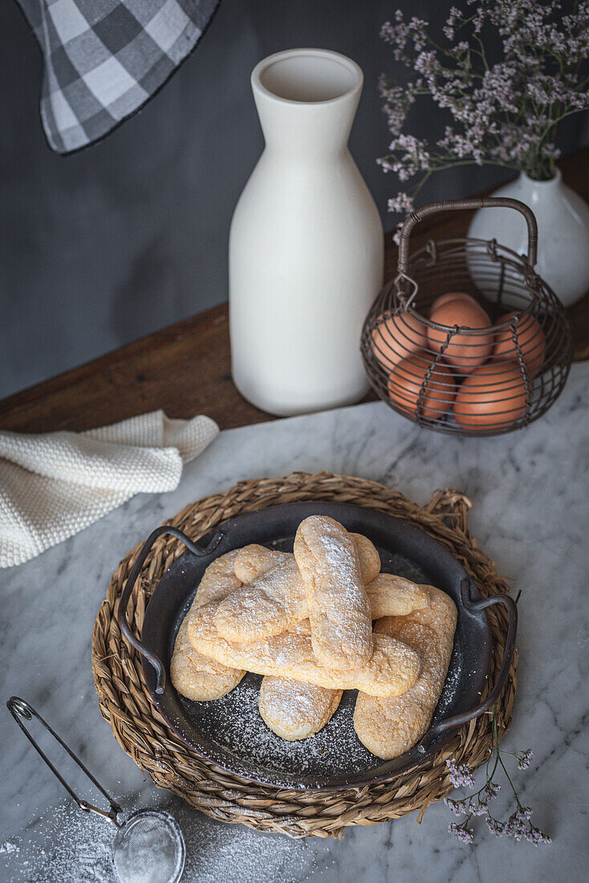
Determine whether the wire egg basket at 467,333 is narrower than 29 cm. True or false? True.
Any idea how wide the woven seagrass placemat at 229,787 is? 30.1 cm.
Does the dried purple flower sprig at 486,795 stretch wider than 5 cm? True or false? True.
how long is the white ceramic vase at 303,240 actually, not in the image 31.5 cm.
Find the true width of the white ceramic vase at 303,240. 13.1 cm.
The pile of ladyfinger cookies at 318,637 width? 18.6 cm.
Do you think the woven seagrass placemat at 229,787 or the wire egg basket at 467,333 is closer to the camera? The woven seagrass placemat.
